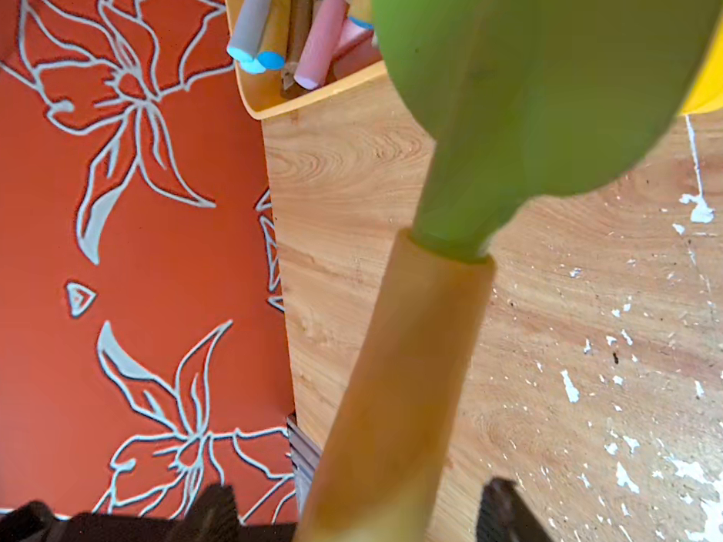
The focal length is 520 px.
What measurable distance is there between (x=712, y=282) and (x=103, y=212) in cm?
65.6

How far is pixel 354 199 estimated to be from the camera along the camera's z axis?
54.1 cm

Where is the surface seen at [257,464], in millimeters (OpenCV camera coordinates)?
(-162, 275, 836)

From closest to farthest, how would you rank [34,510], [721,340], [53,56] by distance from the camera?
[34,510]
[721,340]
[53,56]

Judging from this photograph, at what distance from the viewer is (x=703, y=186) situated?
253mm

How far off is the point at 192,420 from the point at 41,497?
19.3 centimetres

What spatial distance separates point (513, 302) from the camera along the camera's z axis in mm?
380

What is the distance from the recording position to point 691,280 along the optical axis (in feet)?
0.886

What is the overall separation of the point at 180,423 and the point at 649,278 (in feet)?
2.163

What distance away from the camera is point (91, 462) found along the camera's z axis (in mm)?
705

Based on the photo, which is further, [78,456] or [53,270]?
[78,456]

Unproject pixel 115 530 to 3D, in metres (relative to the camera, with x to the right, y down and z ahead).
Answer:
(-0.058, 0.056, 0.128)

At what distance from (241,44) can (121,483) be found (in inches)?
22.71

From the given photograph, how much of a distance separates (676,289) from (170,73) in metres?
0.643

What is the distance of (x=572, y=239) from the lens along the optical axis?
0.325 metres

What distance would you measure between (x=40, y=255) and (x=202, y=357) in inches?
9.71

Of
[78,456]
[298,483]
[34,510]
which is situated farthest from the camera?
[298,483]

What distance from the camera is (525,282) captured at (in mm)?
365

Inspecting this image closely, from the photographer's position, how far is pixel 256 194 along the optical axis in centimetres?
77.0

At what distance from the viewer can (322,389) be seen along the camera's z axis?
702 mm

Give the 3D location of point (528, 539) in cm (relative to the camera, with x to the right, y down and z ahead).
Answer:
(2.5, 3.7, 8.2)

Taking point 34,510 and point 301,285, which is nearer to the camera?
point 34,510

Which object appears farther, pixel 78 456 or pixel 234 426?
pixel 234 426
